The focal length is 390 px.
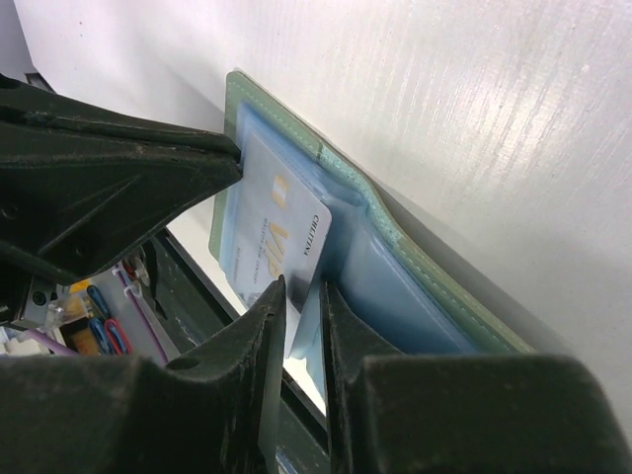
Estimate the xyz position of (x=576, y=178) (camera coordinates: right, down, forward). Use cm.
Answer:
(5.2, -1.2, 7.7)

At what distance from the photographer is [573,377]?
1.30 inches

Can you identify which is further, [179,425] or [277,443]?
[277,443]

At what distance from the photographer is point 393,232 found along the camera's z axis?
110 millimetres

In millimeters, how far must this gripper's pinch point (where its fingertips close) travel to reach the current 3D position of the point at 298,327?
16

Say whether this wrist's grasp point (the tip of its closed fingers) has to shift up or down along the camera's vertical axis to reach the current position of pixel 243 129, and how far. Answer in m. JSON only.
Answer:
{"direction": "up", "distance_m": 0.062}

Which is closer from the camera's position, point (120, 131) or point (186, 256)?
point (120, 131)

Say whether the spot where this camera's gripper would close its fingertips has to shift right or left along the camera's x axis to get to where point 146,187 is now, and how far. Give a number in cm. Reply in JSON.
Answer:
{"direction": "left", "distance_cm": 5.9}

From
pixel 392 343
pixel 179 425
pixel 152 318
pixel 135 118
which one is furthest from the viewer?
pixel 152 318

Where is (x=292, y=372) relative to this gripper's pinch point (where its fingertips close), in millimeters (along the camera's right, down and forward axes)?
(-8, 52, 60)

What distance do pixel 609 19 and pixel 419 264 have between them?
0.06m

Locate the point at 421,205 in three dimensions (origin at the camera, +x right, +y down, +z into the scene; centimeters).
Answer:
(2.8, -0.9, 10.8)

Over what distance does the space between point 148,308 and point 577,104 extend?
0.44m

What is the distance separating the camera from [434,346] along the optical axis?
0.10 metres

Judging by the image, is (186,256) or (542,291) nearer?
(542,291)

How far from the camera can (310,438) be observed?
9.00 inches

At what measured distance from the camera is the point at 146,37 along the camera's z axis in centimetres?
20.5

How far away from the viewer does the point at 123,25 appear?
22.2 centimetres

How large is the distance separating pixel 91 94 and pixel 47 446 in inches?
14.27

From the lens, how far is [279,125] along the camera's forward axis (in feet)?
0.45

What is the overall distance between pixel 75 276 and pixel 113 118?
0.07 metres

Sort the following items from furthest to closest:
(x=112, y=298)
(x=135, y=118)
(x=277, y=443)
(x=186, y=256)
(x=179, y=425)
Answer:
(x=112, y=298) > (x=186, y=256) > (x=277, y=443) > (x=135, y=118) > (x=179, y=425)

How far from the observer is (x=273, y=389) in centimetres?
9.8

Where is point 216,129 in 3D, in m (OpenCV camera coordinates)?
(-0.047, -0.051, 0.180)

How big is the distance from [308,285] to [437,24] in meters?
0.09

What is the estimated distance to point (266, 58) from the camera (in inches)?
5.38

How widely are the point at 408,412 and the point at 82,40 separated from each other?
358mm
